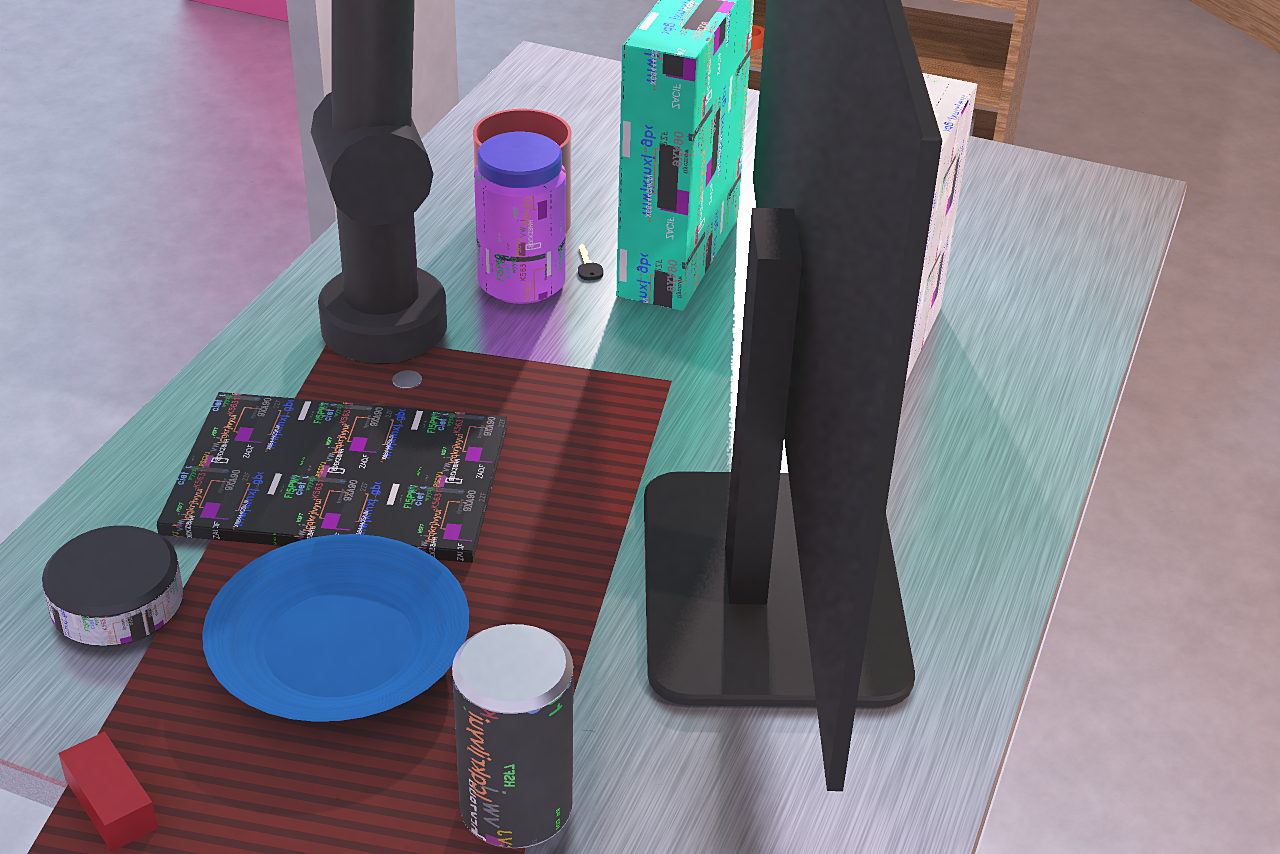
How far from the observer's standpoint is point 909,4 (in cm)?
404.9

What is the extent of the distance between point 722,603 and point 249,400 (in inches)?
15.82

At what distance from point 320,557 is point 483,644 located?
9.61 inches

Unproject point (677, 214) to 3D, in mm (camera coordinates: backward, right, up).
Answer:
(-1386, 30, 167)

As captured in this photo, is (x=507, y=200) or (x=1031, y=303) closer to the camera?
(x=507, y=200)

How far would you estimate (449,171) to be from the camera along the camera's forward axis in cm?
160.5

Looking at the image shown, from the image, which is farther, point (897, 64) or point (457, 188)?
point (457, 188)

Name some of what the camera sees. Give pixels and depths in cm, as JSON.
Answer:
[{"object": "jar", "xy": [520, 217], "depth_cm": 138.5}, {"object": "plate", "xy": [335, 627], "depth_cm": 114.1}]

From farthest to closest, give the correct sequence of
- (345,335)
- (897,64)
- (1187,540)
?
(1187,540) > (345,335) > (897,64)

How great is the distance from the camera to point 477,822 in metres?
1.003

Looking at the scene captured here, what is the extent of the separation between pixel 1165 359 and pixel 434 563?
209.9 cm

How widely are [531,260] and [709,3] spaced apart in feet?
0.804

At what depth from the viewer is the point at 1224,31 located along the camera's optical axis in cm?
398.5

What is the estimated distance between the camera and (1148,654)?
7.992 ft

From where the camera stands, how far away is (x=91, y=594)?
1.114 meters

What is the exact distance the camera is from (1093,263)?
151.5 cm

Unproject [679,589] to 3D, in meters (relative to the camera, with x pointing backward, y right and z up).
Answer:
(-1.170, 0.026, -0.108)

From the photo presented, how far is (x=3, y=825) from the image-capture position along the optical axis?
2.152 m
